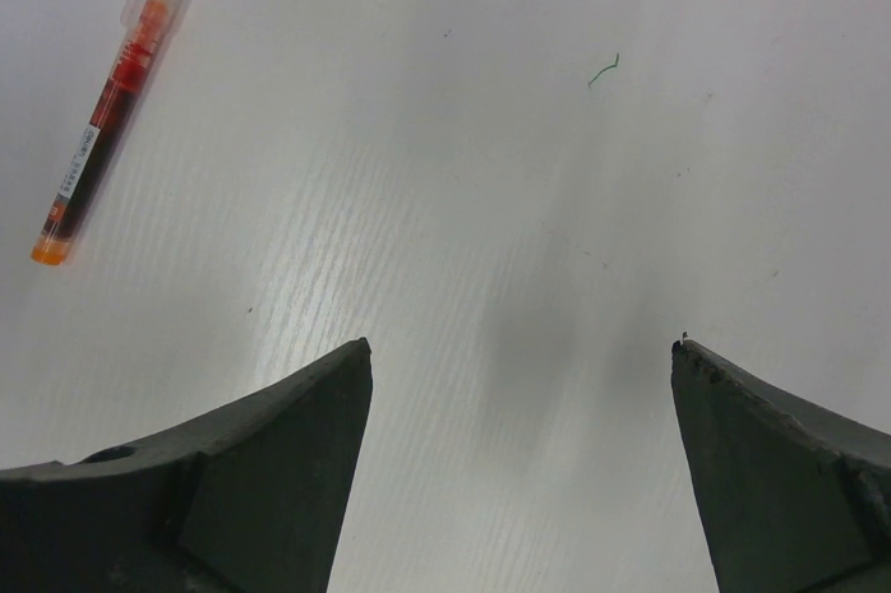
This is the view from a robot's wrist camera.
Question: The gripper needs to line up with the red-ended pen; what side-to-side move does that take?
Answer: left 18.6 cm

Question: How far ahead of the fingertips, along the gripper's axis, is the red-ended pen?
Answer: approximately 6.6 cm

